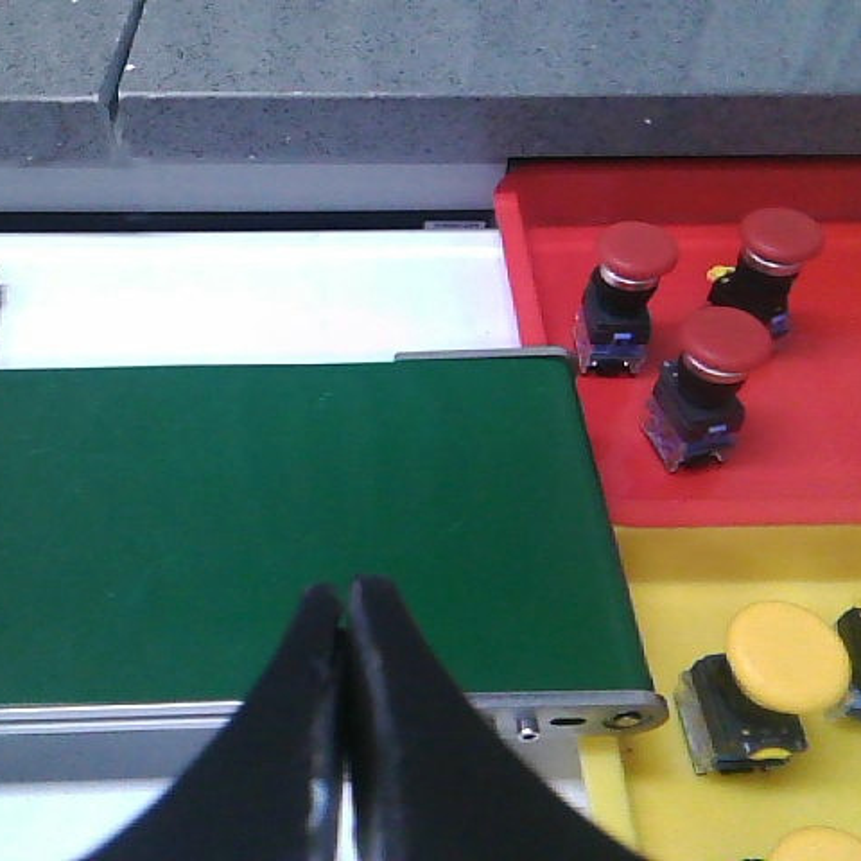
The left-right offset of the yellow tray seen at x=856, y=781 with respect to the end effector is 7.4 in to the right.
Of the yellow button seen at x=788, y=659 and the red tray seen at x=827, y=452, the one closer to the gripper's fingertips is the yellow button.
In the gripper's forward direction, the gap from the tips to the yellow tray seen at x=856, y=781 measures 6.5 in.
